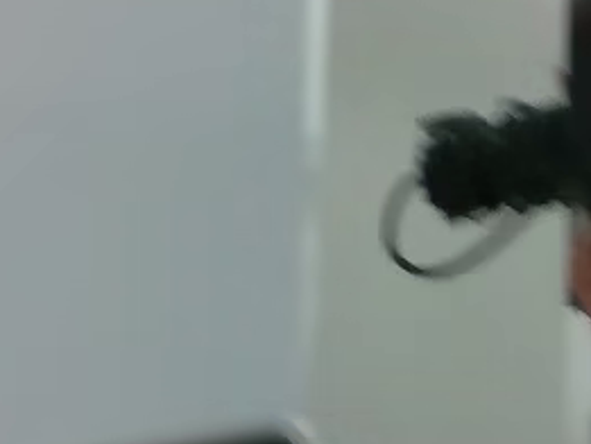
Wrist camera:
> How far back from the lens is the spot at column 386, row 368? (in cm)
Approximately 178 cm.
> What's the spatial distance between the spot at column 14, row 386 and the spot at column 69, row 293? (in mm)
Around 59 mm.
